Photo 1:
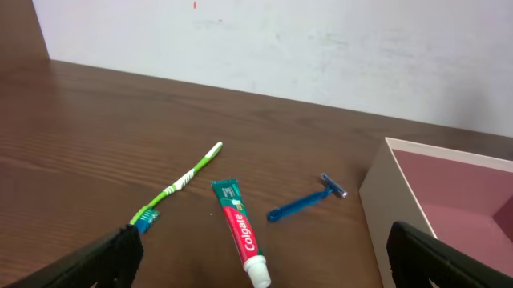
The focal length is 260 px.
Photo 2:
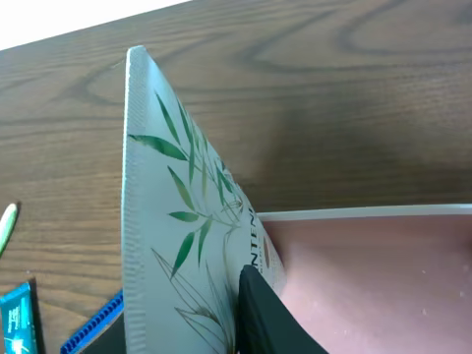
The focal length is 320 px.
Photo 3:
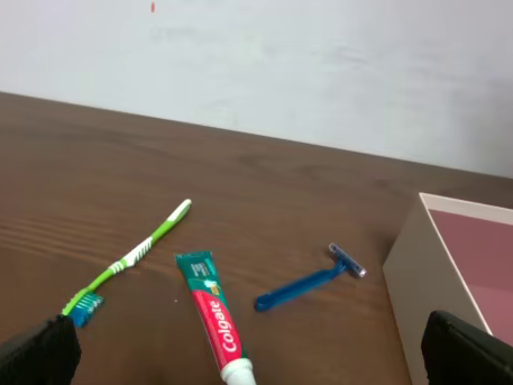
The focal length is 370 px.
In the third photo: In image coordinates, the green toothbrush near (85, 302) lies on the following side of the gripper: left.
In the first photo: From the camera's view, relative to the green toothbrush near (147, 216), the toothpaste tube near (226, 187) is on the right.
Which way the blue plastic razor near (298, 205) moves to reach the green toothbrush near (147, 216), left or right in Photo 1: left.
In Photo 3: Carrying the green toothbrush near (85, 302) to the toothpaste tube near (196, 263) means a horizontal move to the right in the frame.
